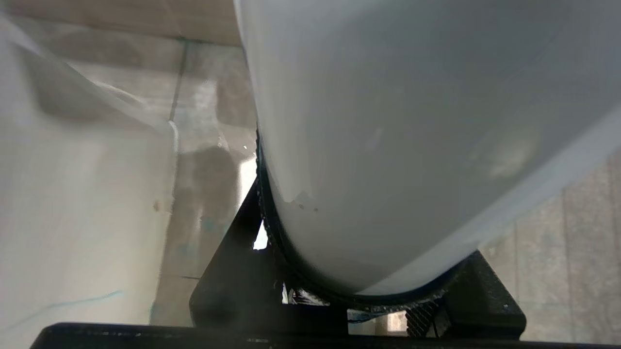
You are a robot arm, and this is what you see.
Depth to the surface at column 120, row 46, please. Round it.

It's about 50 centimetres away.

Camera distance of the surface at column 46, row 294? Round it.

I'd say 27 centimetres.

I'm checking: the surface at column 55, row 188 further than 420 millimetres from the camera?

No.

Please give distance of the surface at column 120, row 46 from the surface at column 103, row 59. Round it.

Best guess: 3 centimetres.

